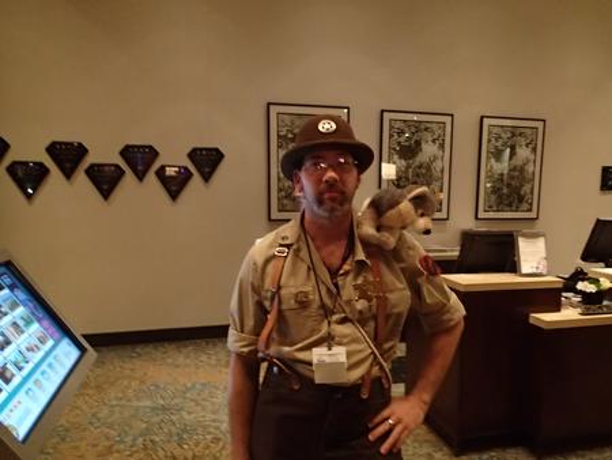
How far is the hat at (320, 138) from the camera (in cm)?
129.7
